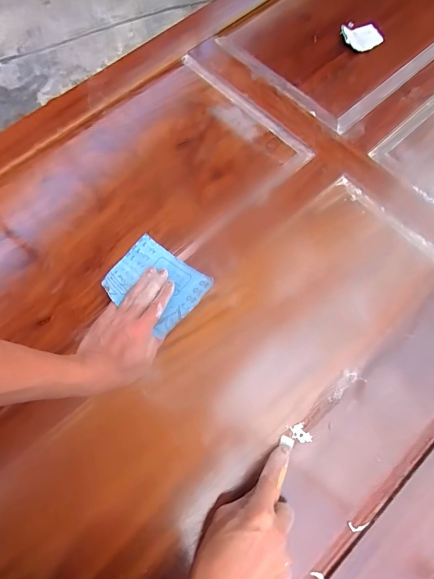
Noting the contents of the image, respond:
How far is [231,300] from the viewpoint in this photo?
503 mm

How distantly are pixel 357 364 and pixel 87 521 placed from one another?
379 mm

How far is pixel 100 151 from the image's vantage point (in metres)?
0.618

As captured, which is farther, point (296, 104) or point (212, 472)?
point (296, 104)

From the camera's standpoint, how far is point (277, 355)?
18.50 inches

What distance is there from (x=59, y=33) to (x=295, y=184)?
1.341 m

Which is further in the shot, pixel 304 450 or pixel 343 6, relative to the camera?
pixel 343 6

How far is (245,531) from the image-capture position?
0.328m

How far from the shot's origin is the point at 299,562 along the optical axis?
15.28 inches

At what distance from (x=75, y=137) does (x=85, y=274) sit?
284 millimetres

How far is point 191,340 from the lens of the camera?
48.2 cm

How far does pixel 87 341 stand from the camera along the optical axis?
0.456 m

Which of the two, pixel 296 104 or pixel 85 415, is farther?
pixel 296 104

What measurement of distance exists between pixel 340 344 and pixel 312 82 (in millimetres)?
496

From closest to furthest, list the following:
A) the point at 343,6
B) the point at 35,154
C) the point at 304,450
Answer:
the point at 304,450 → the point at 35,154 → the point at 343,6

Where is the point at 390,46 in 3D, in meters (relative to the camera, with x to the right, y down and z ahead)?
(0.344, -0.482, 0.679)

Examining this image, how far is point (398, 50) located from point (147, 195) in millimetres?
572

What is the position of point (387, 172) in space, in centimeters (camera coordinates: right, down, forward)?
(28.9, -19.8, 58.0)

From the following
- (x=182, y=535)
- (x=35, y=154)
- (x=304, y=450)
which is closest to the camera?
(x=182, y=535)

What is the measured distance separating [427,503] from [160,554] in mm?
312

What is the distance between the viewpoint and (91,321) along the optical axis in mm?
492

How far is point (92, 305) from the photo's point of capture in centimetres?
49.8

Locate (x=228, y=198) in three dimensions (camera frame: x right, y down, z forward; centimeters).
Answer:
(1.9, -15.2, 57.1)
